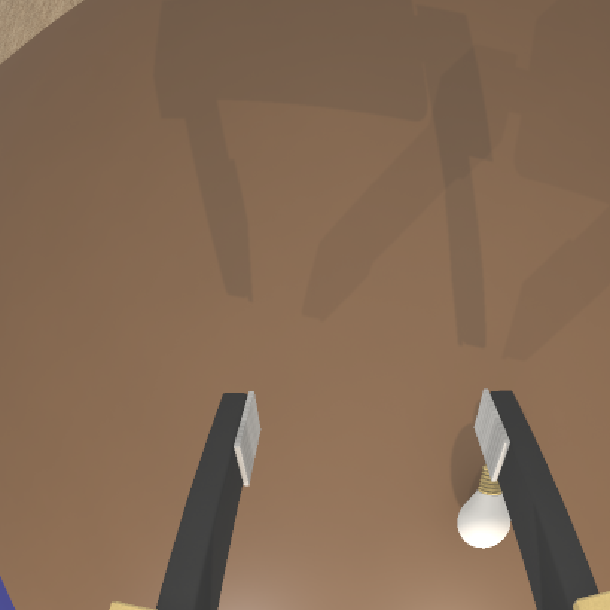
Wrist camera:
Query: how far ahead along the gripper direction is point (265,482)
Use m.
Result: 0.008 metres
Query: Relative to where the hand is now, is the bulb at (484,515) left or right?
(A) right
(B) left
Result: A
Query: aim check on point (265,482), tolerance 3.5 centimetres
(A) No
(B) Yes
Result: A
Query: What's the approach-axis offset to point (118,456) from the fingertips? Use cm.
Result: 2.2 centimetres
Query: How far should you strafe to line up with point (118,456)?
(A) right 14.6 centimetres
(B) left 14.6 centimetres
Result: B
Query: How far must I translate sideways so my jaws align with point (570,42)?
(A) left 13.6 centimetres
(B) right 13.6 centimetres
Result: B
